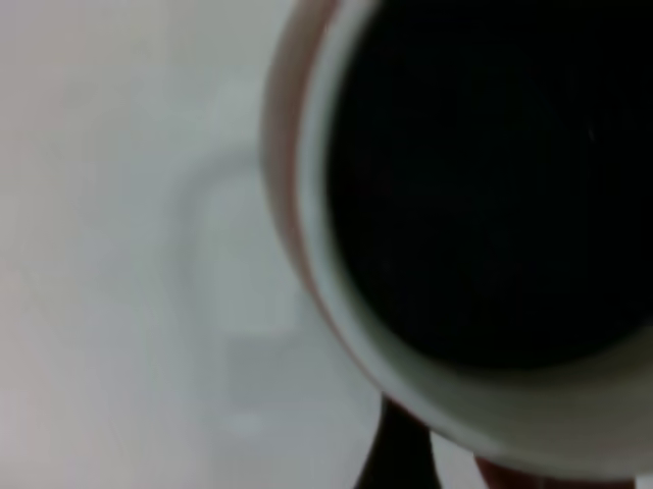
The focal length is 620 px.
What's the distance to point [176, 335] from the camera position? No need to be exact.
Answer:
195 mm
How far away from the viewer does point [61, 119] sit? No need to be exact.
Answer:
178 mm
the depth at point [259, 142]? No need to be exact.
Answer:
182 mm
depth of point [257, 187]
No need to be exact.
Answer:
185 mm
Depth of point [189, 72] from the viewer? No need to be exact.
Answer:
177 mm
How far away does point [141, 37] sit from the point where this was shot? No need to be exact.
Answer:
174 mm
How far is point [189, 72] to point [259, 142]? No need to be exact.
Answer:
27 mm
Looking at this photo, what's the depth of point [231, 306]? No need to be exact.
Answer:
194 mm
